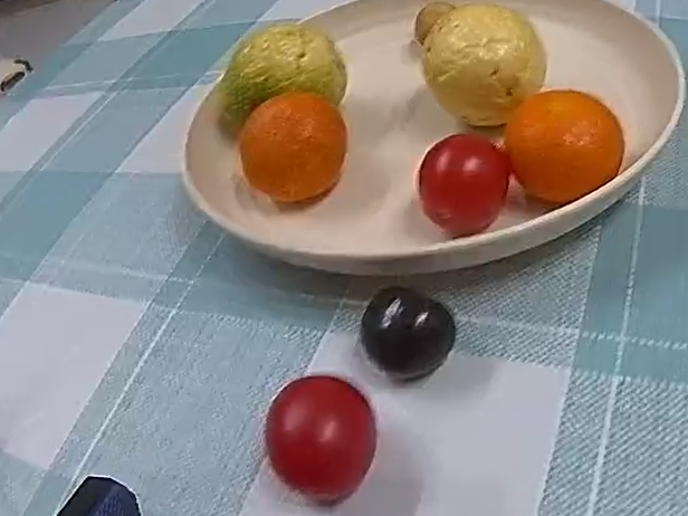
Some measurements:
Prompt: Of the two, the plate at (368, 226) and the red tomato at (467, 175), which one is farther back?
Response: plate

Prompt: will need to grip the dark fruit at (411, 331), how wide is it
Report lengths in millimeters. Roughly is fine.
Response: 25

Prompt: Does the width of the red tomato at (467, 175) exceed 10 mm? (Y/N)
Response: Y

